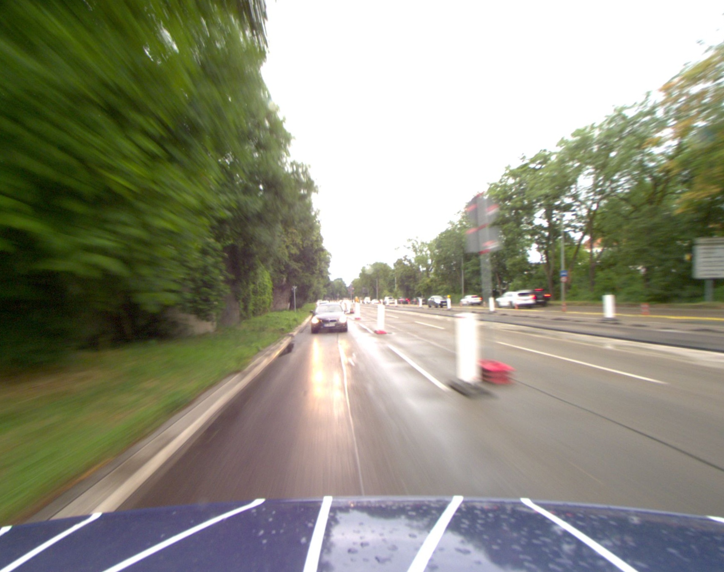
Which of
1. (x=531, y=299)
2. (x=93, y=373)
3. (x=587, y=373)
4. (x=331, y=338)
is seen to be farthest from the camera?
(x=531, y=299)

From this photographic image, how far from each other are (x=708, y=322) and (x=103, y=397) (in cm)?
2311

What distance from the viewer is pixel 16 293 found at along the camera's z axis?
178 inches

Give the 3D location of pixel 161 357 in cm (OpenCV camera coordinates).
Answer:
(-453, 161, 817)

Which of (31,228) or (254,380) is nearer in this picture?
(31,228)

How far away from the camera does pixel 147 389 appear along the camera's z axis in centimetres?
599

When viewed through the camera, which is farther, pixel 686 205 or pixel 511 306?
pixel 511 306

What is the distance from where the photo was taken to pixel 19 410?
4.36 m

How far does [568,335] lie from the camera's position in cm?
1572

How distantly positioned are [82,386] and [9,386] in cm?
90

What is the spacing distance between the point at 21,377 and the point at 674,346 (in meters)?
15.0

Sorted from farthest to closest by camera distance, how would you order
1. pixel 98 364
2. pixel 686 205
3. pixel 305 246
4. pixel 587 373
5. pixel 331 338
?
pixel 305 246
pixel 686 205
pixel 331 338
pixel 587 373
pixel 98 364

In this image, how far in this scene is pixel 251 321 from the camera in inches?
836

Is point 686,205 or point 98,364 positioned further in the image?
point 686,205

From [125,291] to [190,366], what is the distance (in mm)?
3035

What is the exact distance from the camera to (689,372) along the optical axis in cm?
818

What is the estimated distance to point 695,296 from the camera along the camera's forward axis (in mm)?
28654

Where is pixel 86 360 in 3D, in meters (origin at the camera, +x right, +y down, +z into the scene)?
(-5.83, 1.56, 7.51)

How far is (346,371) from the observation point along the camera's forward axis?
29.7 ft

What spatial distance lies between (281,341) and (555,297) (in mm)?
38471

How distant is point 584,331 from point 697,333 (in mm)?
3267

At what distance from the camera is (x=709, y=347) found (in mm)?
11358

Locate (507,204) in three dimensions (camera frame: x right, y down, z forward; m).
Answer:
(16.88, -9.49, 48.05)
